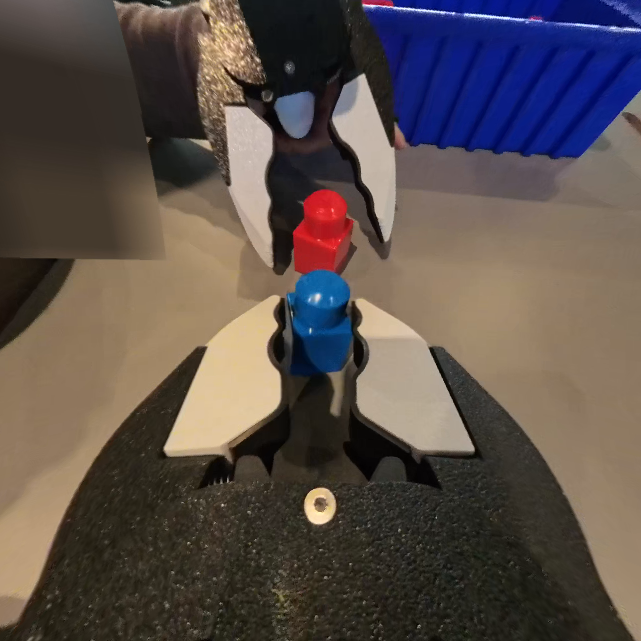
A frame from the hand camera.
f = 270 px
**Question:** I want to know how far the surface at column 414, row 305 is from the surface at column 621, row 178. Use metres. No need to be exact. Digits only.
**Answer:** 0.31

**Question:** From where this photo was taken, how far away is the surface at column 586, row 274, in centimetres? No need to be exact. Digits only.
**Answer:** 22

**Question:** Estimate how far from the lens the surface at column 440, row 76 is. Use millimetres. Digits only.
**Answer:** 250

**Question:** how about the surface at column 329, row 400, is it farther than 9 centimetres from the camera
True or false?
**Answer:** true

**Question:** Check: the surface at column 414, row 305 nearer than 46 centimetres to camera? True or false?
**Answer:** true

